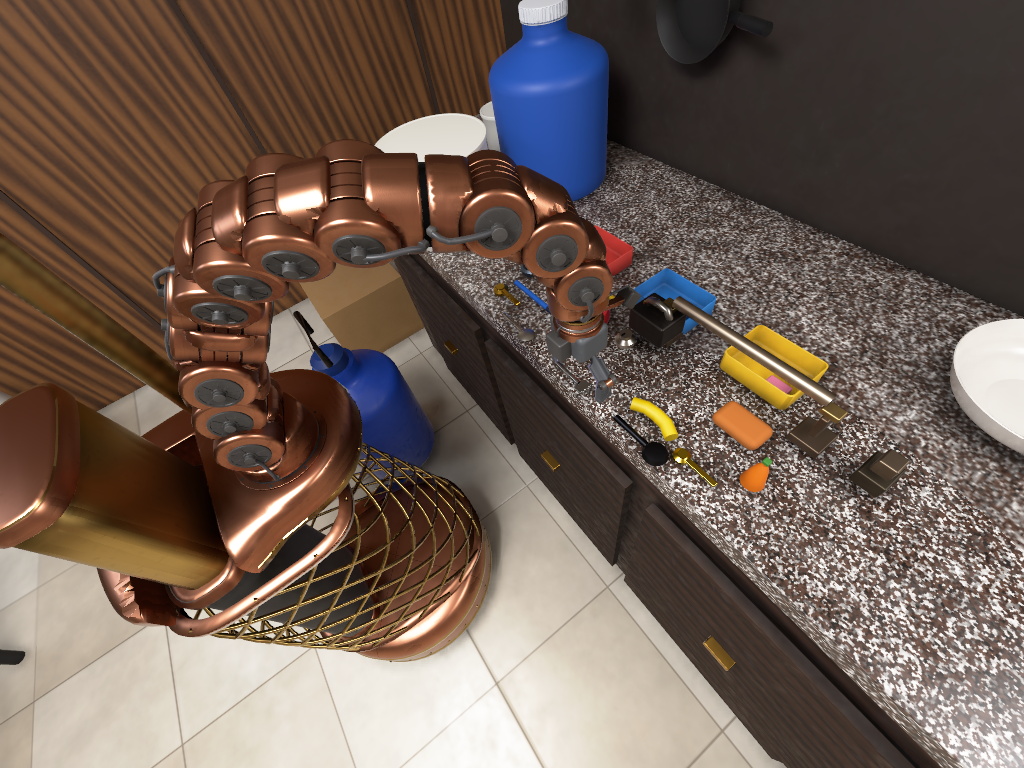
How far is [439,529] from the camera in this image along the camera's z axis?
4.576 ft

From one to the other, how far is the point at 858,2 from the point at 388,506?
164.4 centimetres

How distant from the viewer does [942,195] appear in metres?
0.748

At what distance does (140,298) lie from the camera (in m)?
2.049

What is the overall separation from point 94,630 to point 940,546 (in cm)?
245.4

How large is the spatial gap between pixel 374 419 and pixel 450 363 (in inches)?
18.62

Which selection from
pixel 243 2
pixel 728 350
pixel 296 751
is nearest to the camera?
pixel 728 350

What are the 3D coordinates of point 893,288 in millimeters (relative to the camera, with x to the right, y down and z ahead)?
(744, -186, 828)

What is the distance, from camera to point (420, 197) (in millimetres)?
377

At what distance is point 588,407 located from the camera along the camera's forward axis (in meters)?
0.778

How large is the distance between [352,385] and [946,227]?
1470 millimetres

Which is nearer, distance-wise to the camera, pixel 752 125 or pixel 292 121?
pixel 752 125

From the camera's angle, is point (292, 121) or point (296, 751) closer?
point (296, 751)

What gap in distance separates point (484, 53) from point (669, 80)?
1.672 m

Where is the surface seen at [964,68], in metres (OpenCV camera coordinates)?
(0.689, -0.480, 0.646)

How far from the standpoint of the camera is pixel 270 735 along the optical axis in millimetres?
1306

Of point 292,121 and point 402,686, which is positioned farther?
point 292,121

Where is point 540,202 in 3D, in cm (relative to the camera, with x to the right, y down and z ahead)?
(2.7, -17.4, 40.7)

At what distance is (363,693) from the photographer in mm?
1333

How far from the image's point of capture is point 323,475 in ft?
2.530

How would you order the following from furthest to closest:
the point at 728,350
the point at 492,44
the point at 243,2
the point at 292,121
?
the point at 492,44
the point at 292,121
the point at 243,2
the point at 728,350

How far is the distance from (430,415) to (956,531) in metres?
1.649

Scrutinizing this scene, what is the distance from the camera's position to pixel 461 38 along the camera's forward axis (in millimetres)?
2157
